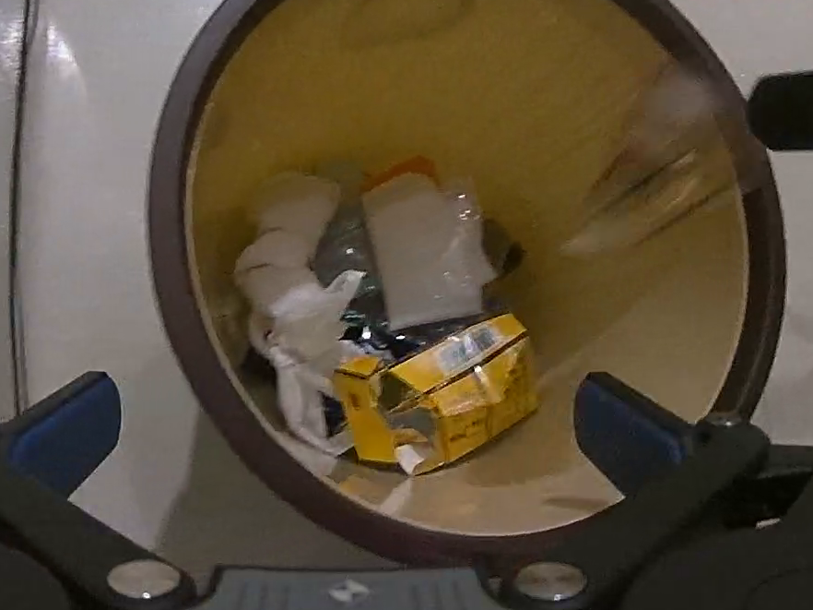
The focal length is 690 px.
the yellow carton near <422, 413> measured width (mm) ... 58
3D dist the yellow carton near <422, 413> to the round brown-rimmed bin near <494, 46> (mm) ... 186
